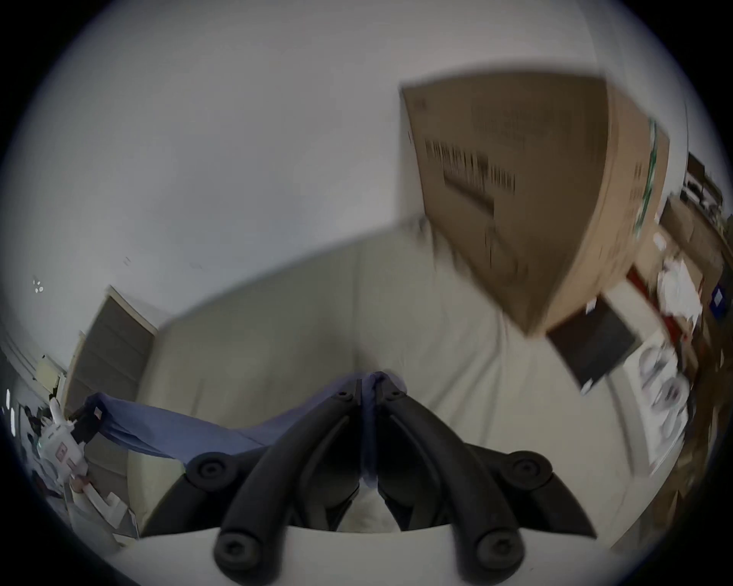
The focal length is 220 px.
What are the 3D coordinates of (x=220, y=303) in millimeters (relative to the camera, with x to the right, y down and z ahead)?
(-554, 38, 707)

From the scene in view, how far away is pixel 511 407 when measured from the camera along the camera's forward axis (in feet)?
0.958

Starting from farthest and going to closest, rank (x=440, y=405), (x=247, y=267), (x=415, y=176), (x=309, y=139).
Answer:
(x=247, y=267), (x=415, y=176), (x=309, y=139), (x=440, y=405)

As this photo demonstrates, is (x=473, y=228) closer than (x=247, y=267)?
Yes

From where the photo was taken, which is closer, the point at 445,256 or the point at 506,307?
the point at 506,307

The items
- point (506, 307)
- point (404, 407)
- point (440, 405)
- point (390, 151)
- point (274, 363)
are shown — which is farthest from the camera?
point (390, 151)

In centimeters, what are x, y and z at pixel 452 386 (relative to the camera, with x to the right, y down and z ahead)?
(15.7, 17.0, 35.1)

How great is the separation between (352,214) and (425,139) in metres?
0.358

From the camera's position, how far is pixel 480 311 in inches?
17.35

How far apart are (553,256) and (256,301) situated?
2.510ft

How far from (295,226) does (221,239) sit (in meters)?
0.289

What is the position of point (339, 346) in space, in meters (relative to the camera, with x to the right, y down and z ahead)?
(-0.060, 0.118, 0.467)

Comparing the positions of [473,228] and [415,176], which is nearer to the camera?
[473,228]

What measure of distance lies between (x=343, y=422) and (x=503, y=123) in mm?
430

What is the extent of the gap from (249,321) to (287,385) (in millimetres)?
275

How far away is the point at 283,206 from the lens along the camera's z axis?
659 millimetres

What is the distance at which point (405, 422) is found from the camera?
6.9cm

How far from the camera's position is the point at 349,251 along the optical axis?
702 millimetres

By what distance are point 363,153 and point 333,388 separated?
66.0 centimetres

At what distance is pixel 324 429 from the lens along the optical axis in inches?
2.62

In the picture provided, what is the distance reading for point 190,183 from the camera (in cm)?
49.4

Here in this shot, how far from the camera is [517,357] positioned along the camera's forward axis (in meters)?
0.349

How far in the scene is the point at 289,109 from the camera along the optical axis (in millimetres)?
443
